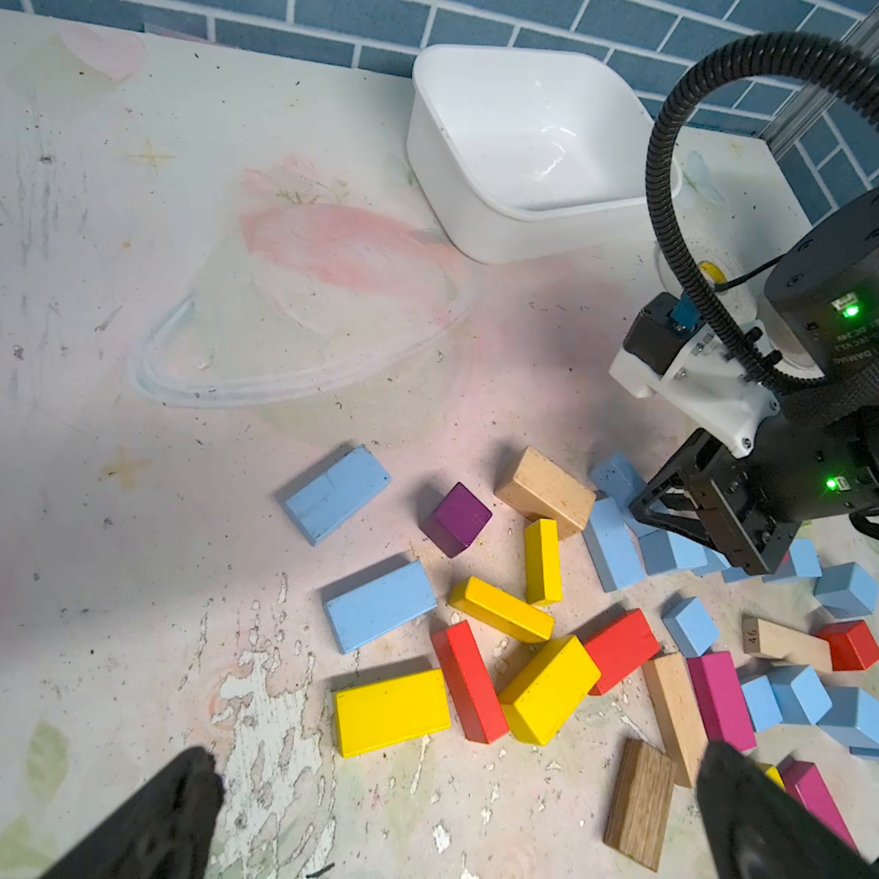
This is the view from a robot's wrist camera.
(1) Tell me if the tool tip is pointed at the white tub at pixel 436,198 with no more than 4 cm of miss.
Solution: Nope.
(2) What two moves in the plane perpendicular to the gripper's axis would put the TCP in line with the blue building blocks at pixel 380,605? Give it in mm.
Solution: 43 mm to the left, 104 mm down.
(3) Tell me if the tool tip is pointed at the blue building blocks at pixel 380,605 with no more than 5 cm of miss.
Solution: Nope.
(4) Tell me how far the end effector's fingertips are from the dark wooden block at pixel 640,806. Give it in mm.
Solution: 268 mm.
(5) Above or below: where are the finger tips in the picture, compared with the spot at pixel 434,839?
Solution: Above.
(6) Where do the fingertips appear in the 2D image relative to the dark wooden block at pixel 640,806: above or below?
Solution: Above.
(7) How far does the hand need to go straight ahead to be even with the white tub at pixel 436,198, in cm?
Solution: 38.9 cm.
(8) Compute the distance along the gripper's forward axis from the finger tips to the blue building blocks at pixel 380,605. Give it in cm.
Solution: 15.7 cm.
